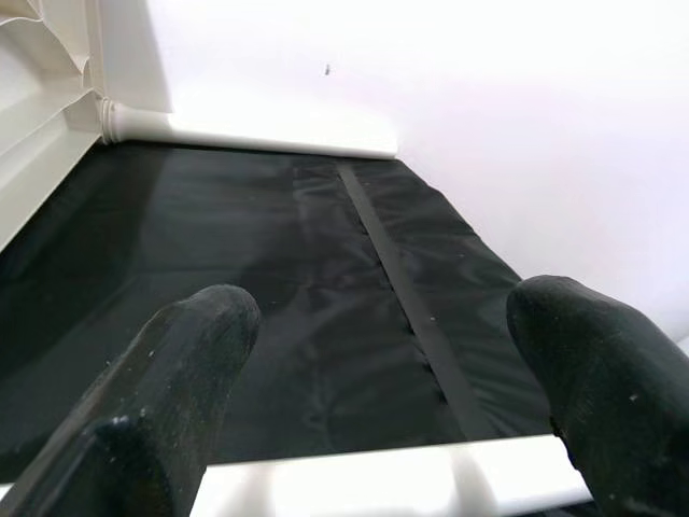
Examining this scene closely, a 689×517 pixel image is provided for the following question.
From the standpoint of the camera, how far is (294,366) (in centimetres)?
26.7

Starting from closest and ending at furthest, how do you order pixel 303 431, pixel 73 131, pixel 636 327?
pixel 636 327 < pixel 303 431 < pixel 73 131

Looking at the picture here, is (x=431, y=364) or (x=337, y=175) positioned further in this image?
(x=337, y=175)

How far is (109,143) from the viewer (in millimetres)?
531

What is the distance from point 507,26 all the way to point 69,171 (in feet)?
1.67

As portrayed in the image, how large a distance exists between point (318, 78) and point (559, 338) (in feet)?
1.63

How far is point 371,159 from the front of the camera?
2.097 ft

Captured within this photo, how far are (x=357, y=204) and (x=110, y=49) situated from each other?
0.32 meters

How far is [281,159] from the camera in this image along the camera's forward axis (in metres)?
0.60

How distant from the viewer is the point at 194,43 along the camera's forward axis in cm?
48.9

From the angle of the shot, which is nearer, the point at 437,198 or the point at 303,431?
the point at 303,431

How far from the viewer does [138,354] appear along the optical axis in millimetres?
65

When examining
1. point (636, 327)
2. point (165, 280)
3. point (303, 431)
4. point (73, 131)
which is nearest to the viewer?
point (636, 327)

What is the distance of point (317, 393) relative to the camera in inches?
9.86

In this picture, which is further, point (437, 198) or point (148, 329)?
point (437, 198)

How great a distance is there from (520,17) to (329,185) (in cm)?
30.1

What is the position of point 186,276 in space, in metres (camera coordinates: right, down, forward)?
(-0.117, 0.017, 0.326)

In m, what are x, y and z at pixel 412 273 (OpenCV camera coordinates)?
(0.062, 0.017, 0.391)

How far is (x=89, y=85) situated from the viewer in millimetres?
478

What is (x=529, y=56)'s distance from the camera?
0.54m

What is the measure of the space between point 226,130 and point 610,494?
0.56m

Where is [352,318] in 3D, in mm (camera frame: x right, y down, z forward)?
(7, 47, 320)

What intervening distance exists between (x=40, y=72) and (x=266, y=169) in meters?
0.25
